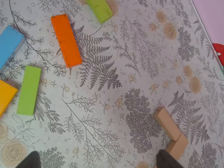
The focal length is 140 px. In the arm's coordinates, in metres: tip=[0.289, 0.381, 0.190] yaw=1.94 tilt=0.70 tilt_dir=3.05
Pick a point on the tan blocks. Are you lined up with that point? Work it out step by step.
Tan blocks: at (169, 125)
Going straight down, the gripper lands at: (65, 124)
Error right in the image ~ 0.229 m
Error up in the image ~ -0.008 m
Image right, in the arm's axes = (cos(yaw), sin(yaw)) = (cos(1.94), sin(1.94)) = (-0.361, 0.933)
Image up, in the arm's axes = (-sin(yaw), cos(yaw)) = (-0.933, -0.361)
Move = error right * image right + error up * image up = 0.229 * (-0.361, 0.933) + (-0.008) * (-0.933, -0.361) = (-0.075, 0.217) m
Goal = tip + move = (0.289, 0.381) + (-0.075, 0.217) = (0.214, 0.598) m
Distance to move = sqrt((-0.075)**2 + 0.217**2) = 0.230 m
Lined up (within 0.02 m)? 0.230 >= 0.02, so no
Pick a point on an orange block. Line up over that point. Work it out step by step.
Orange block: at (66, 41)
Going straight down, the gripper lands at: (65, 124)
Error right in the image ~ -0.007 m
Error up in the image ~ 0.141 m
Image right, in the arm's axes = (cos(yaw), sin(yaw)) = (cos(1.94), sin(1.94)) = (-0.361, 0.933)
Image up, in the arm's axes = (-sin(yaw), cos(yaw)) = (-0.933, -0.361)
Move = error right * image right + error up * image up = -0.007 * (-0.361, 0.933) + 0.141 * (-0.933, -0.361) = (-0.129, -0.057) m
Goal = tip + move = (0.289, 0.381) + (-0.129, -0.057) = (0.160, 0.324) m
Distance to move = sqrt((-0.129)**2 + (-0.057)**2) = 0.141 m
Lined up already (within 0.02 m)? 0.141 >= 0.02, so no
